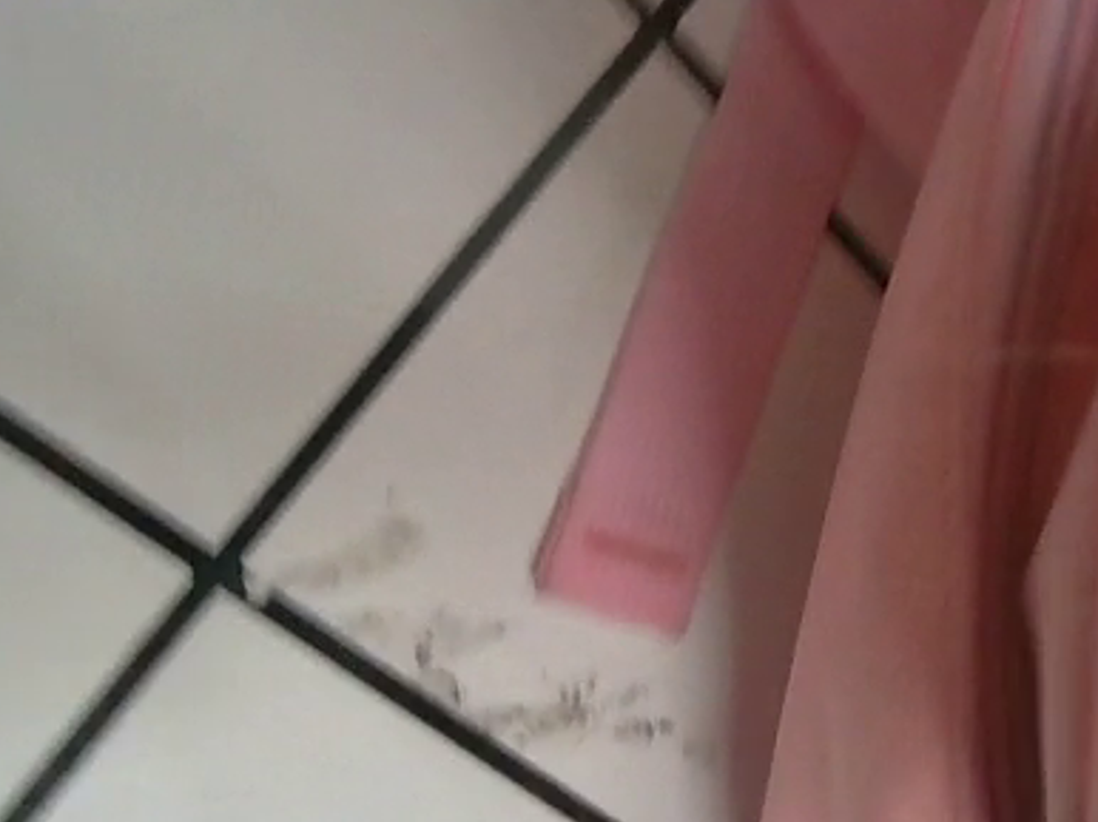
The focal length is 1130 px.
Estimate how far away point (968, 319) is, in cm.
13.5
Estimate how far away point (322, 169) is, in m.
0.147
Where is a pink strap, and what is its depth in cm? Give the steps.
Pixel: (630, 541)
Opposite edges: (604, 613), (804, 51)
Span in the image = sqrt((804 - 604)^2 + (613 - 51)^2) = 597 px
True span ≈ 9.4 cm
Depth = focal length * true span / span in the image = 1130 * 9.4 / 597 = 17.8 cm
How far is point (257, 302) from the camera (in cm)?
14.5
